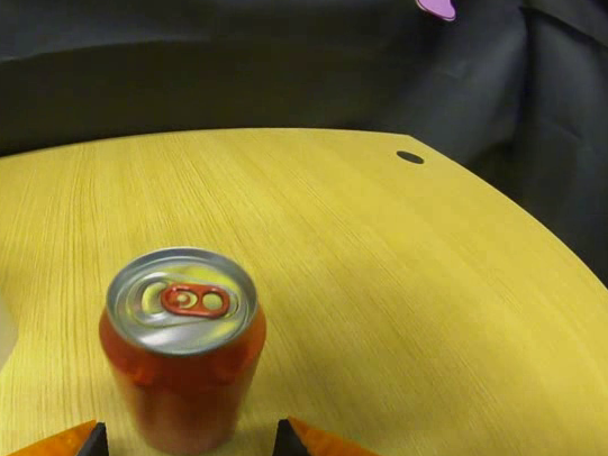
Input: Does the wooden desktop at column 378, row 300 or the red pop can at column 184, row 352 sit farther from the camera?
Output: the wooden desktop
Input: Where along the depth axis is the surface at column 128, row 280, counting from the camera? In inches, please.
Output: 4.1 inches
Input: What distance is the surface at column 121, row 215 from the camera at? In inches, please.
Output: 12.2 inches
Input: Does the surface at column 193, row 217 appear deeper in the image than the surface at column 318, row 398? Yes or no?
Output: yes
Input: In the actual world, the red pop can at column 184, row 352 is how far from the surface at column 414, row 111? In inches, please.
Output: 30.1 inches
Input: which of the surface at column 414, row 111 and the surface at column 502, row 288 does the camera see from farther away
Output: the surface at column 414, row 111
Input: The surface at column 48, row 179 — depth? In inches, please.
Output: 13.7 inches
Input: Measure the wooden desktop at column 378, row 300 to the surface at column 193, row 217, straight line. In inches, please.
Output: 7.3 inches
